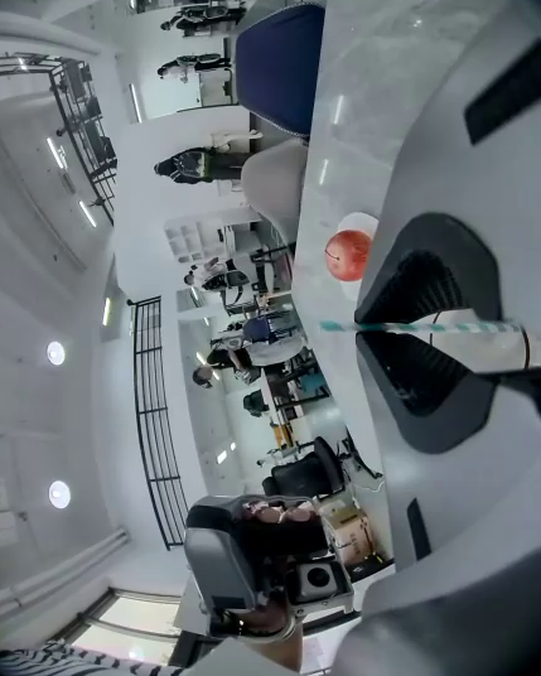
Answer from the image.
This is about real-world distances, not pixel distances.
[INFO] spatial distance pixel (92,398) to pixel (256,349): 15.3 feet
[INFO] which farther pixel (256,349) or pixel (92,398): pixel (92,398)
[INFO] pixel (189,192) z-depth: 8.6 feet
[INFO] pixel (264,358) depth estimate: 7.5 feet
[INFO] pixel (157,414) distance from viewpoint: 12.2 feet
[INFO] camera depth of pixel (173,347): 13.8 feet
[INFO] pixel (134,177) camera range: 6.7 feet
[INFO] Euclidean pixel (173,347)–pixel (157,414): 5.1 feet
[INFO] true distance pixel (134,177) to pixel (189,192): 3.2 feet
